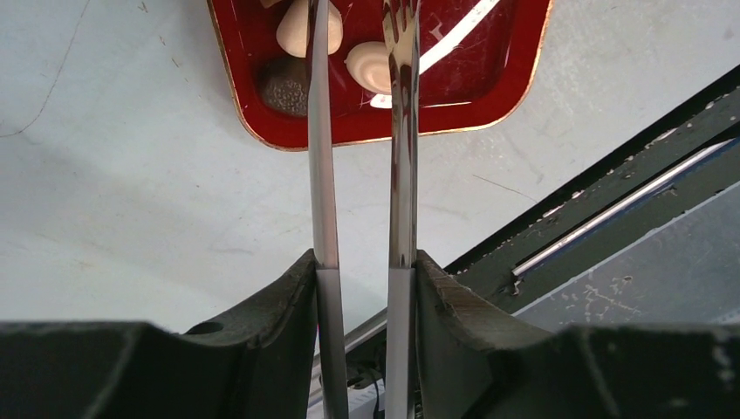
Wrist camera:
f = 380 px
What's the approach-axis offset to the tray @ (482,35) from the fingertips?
About 13.3 centimeters, forward only.
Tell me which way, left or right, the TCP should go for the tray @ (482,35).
Pretty sure it's right.
